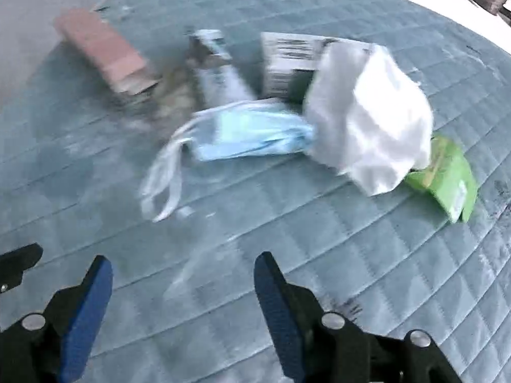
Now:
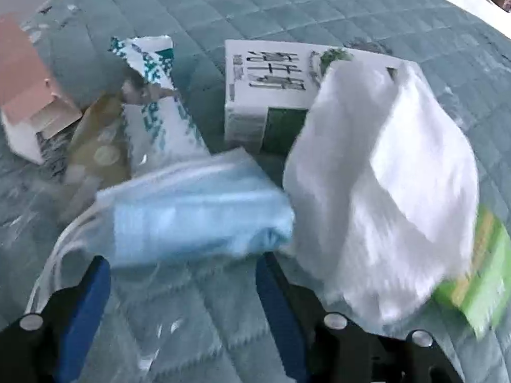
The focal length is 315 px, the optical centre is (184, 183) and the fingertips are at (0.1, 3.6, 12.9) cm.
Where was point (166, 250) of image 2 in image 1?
[241, 146]
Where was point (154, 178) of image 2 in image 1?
[230, 105]
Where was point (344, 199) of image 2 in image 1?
[342, 118]
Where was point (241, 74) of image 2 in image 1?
[274, 51]
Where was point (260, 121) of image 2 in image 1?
[288, 78]
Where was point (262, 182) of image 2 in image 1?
[291, 112]
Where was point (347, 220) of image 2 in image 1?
[345, 129]
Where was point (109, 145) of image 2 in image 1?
[185, 96]
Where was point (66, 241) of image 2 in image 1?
[179, 138]
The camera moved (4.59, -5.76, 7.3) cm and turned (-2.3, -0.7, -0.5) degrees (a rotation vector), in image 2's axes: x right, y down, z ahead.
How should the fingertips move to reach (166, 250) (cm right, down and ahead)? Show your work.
Match in image 1: (241, 146)
Lens distortion: small
Without the rotation = (241, 146) rotated by (2.3, 0.7, 0.5) degrees = (246, 134)
Disparity in y = 134 - 250 = -116 px
Pixels from centre = 134 - 183 = -49 px
Depth = (focal length * move down - pixels from centre * move ahead) / disparity = (315 * (-5.76) - (-49) * 7.3) / (-116) = (-1814.4 - (-357.7)) / (-116) = -1456.7 / (-116) = 12.6 cm
Right of the camera = (x - centre x) * depth / focal length = (166 - 184) * 12.6 / 315 = -0.7 cm
Down from the camera = (y - centre y) * depth / focal length = (250 - 183) * 12.6 / 315 = 2.7 cm
Offset = (right, down, depth) - fingertips = (-0.7, 2.7, 12.6) - (0.1, 3.6, 12.9) = (-0.8, -0.9, -0.3) cm
Would the fingertips close on that exact spot? yes
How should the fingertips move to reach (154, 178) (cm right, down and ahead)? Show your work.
Match in image 1: (230, 105)
Lens distortion: small
Without the rotation = (230, 105) rotated by (2.3, 0.7, 0.5) degrees = (235, 92)
Disparity in y = 92 - 178 = -86 px
Pixels from centre = 92 - 183 = -91 px
Depth = (focal length * move down - pixels from centre * move ahead) / disparity = (315 * (-5.76) - (-91) * 7.3) / (-86) = (-1814.4 - (-664.3)) / (-86) = -1150.1 / (-86) = 13.4 cm
Right of the camera = (x - centre x) * depth / focal length = (154 - 184) * 13.4 / 315 = -1.3 cm
Down from the camera = (y - centre y) * depth / focal length = (178 - 183) * 13.4 / 315 = -0.2 cm
Offset = (right, down, depth) - fingertips = (-1.3, -0.2, 13.4) - (0.1, 3.6, 12.9) = (-1.4, -3.8, 0.5) cm
Would the fingertips close on that exact spot? no
